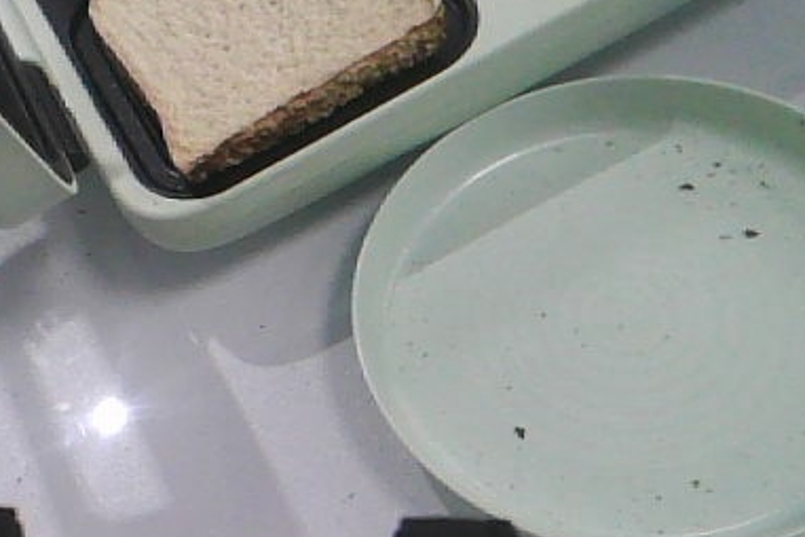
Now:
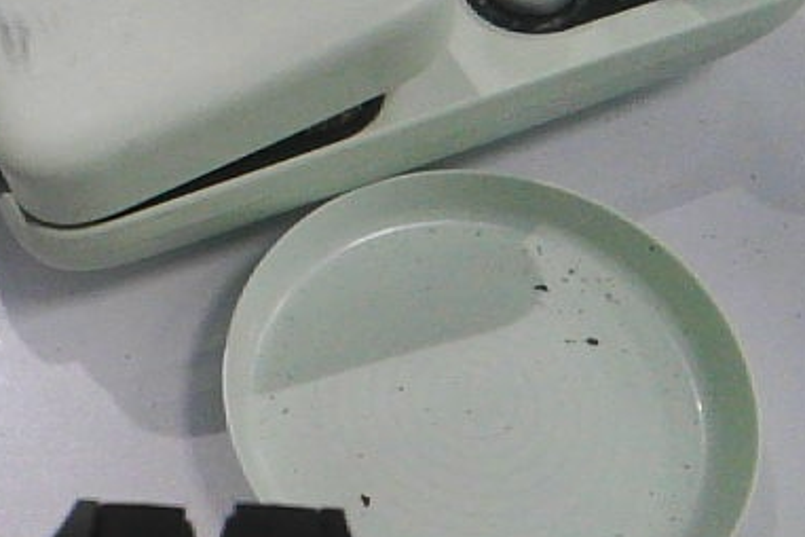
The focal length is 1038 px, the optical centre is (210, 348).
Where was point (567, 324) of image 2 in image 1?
[720, 220]
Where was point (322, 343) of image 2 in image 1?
[454, 282]
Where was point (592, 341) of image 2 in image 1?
[750, 233]
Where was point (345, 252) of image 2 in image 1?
[467, 188]
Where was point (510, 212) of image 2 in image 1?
[640, 115]
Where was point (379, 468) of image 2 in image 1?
[530, 398]
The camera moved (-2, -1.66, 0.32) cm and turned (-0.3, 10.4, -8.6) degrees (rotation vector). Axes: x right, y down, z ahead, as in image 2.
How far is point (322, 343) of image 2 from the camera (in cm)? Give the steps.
Match in image 1: (454, 282)
Lens distortion: small
Corrected for the turn = (454, 282) rotated by (0.3, -10.4, 8.6) degrees = (269, 301)
Disparity in x = 269 - 322 = -53 px
Pixels from centre = 269 - 210 = 59 px
Depth = (focal length * move right - pixels from centre * move ahead) / disparity = (1038 * (-2) - 59 * 0.32) / (-53) = (-2076 - 18.88) / (-53) = -2094.88 / (-53) = 39.5 cm
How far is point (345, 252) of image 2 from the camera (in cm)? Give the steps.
Match in image 1: (467, 188)
Lens distortion: small
Corrected for the turn = (467, 188) rotated by (0.3, -10.4, 8.6) degrees = (295, 212)
Disparity in x = 295 - 345 = -50 px
Pixels from centre = 295 - 210 = 85 px
Depth = (focal length * move right - pixels from centre * move ahead) / disparity = (1038 * (-2) - 85 * 0.32) / (-50) = (-2076 - 27.2) / (-50) = -2103.2 / (-50) = 42.1 cm
